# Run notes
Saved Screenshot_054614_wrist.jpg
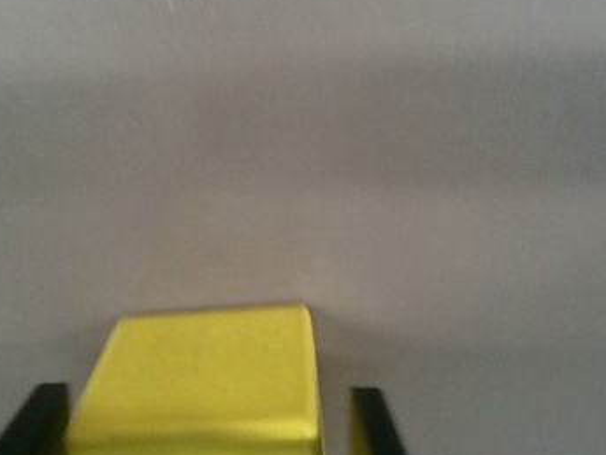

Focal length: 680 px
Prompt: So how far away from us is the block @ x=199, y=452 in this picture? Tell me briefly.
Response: Around 133 mm.

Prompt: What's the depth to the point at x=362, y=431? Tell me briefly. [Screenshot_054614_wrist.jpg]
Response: 140 mm.

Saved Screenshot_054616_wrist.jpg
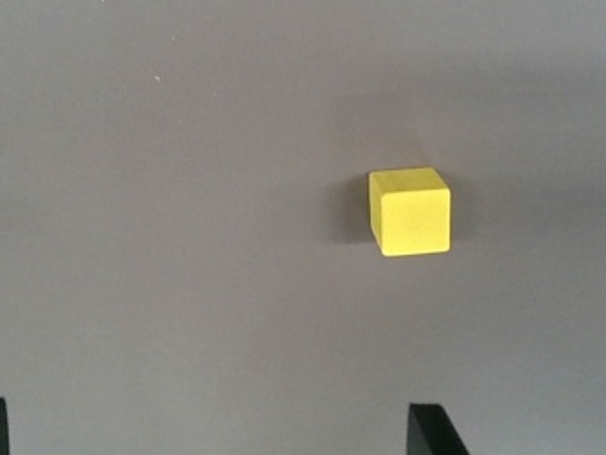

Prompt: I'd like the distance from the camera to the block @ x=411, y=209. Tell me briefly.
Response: Maybe 485 mm.

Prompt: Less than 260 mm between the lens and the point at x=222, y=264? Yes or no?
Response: No.

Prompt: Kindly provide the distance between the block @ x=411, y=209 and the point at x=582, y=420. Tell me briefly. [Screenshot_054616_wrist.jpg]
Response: Best guess: 293 mm.

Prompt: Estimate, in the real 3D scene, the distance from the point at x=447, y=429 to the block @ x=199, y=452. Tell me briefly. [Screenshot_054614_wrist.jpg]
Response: Roughly 81 mm.

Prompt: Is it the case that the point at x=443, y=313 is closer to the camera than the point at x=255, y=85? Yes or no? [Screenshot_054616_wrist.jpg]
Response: No.

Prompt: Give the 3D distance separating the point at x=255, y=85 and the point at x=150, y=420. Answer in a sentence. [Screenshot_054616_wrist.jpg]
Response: They're about 313 mm apart.

